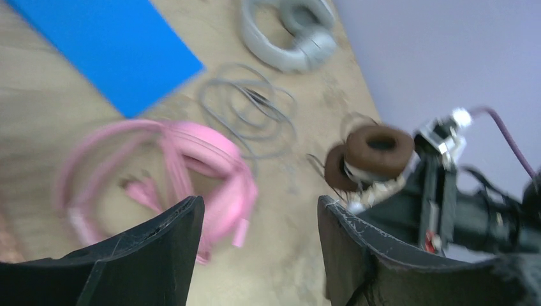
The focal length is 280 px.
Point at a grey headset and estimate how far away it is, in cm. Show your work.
Pixel: (307, 16)
Endpoints: (242, 36), (332, 36)
Span in pixels = 332 - 242 = 90 px
Real span ≈ 17.5 cm
Distance from the camera = focal length × real span / span in pixels = 280 × 17.5 / 90 = 54.4 cm
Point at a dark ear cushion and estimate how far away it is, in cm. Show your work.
Pixel: (384, 162)
Endpoints: (347, 138), (409, 159)
Span in pixels = √((409 - 347)² + (159 - 138)²) = 65 px
Real span ≈ 6.9 cm
Distance from the camera = focal length × real span / span in pixels = 280 × 6.9 / 65 = 29.7 cm
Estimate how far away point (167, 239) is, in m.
0.10
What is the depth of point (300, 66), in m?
0.54
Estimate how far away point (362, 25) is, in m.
0.72
